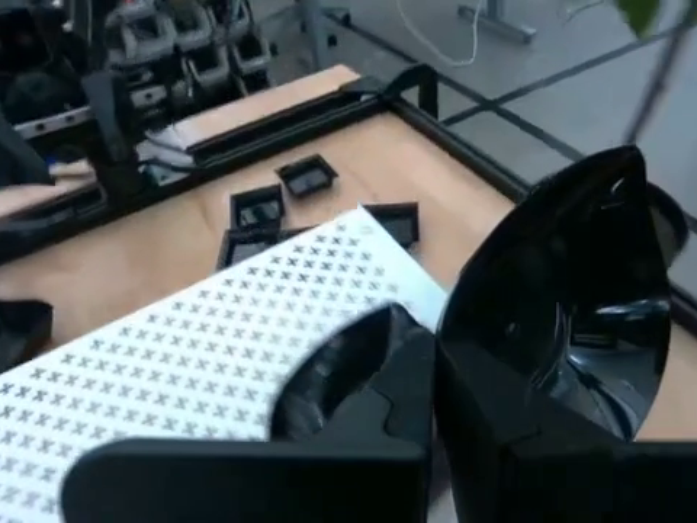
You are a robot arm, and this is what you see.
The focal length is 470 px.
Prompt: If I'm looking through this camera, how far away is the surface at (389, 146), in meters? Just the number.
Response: 0.624

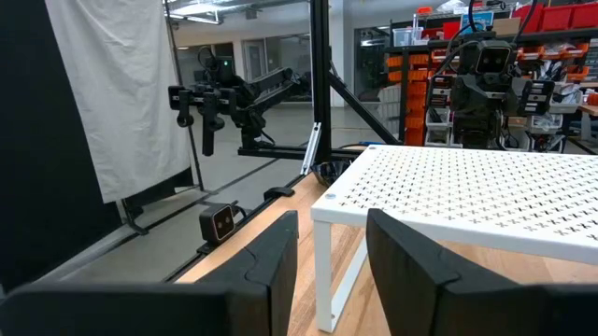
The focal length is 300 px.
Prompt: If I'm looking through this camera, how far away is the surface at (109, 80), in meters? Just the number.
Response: 1.564

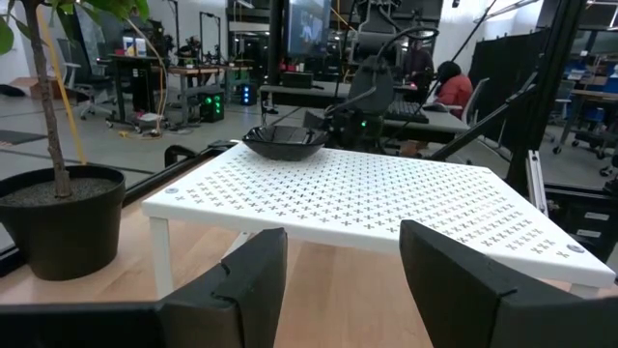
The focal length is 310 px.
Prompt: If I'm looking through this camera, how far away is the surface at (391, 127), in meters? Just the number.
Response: 1.087

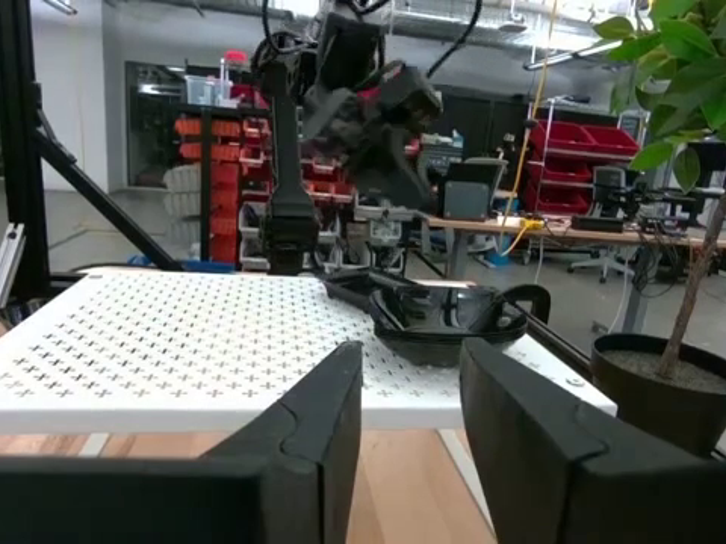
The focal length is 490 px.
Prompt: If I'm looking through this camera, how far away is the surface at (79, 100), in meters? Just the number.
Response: 4.299

